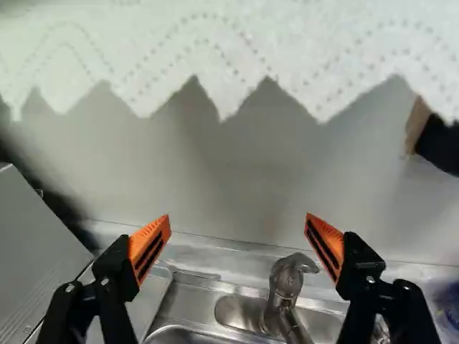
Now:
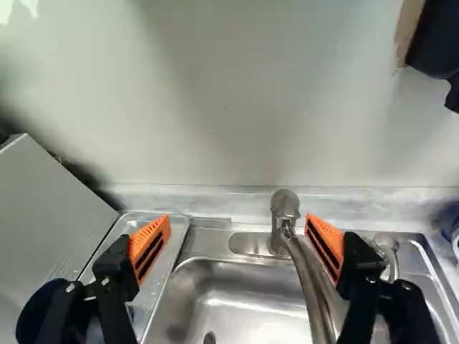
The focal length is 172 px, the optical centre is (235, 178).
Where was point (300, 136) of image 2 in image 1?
[304, 202]
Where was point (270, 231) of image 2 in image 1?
[264, 298]
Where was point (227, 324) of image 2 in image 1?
out of view
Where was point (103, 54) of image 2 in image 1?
[112, 101]
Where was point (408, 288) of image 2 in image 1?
on the gripper
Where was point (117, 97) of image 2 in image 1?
[117, 141]
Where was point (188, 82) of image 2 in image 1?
[195, 139]
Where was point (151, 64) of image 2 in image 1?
[160, 118]
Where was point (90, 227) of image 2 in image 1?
[54, 273]
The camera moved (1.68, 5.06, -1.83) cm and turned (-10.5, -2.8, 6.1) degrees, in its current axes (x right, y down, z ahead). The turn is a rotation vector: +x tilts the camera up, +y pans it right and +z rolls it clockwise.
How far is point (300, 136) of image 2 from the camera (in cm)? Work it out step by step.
Same point in image 1: (304, 202)
Lens distortion: small
With the camera's turn undone = (304, 202) rotated by (10.5, 2.8, -6.1) degrees = (314, 163)
Parallax in y = 163 - 136 = 27 px
Pixels from centre = 163 - 178 = -15 px
Depth = (focal length * move down - pixels from centre * move ahead) / parallax = (172 * 5.06 - (-15) * (-1.83)) / 27 = (870.32 - 27.45) / 27 = 842.87 / 27 = 31.2 cm
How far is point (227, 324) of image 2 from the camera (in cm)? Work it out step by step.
Same point in image 1: out of view, so can't triangulate
Estimated depth ~ 49.2 cm
